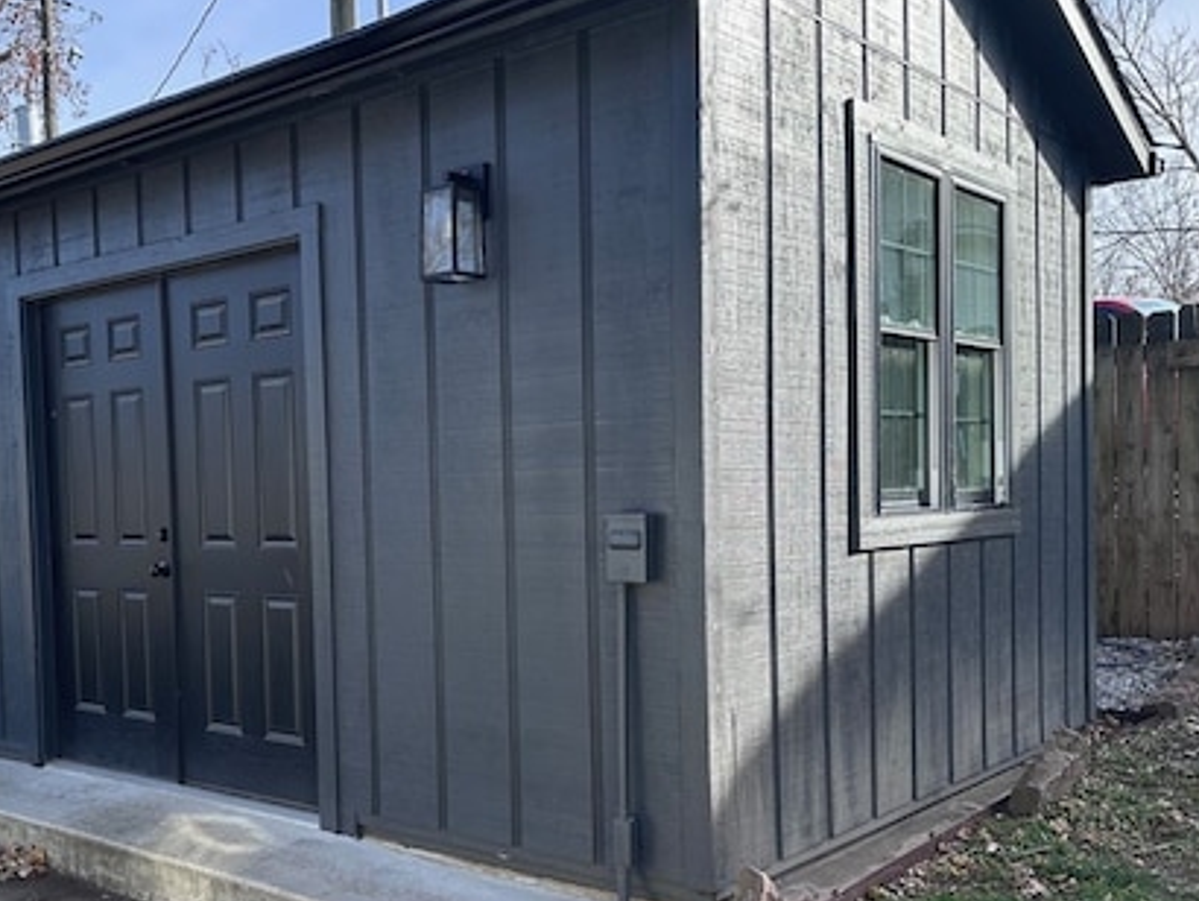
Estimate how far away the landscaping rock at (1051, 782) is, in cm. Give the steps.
Edge pixels: (1014, 816), (1079, 750)
Real span ~ 34.0 cm
Apparent span = sqrt((1079 - 1014)**2 + (816 - 750)**2) = 93 px
Focal length ~ 1220 px
Distance from the camera = focal length * real span / apparent span = 1220 * 34.0 / 93 = 446.0 cm
